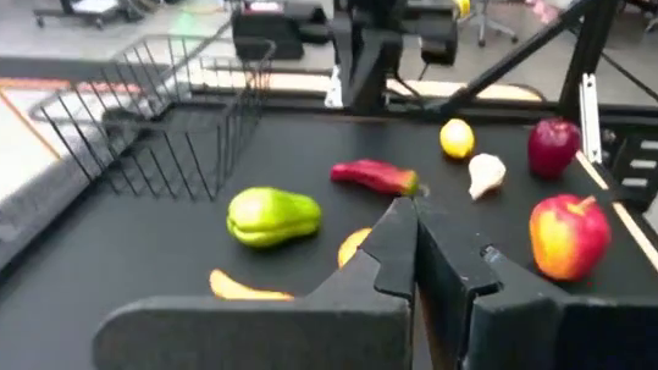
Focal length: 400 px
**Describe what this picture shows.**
A dark gripper reaches over a black work surface with several fruits and vegetables spread across it, a wire basket at the back left and robot equipment behind.

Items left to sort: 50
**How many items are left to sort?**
There are 50 items left to sort.

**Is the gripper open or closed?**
Closed, or nearly so

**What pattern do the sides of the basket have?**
An open wire grid

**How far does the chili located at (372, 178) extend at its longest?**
about 12.0 cm

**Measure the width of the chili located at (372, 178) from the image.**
about 4.0 cm

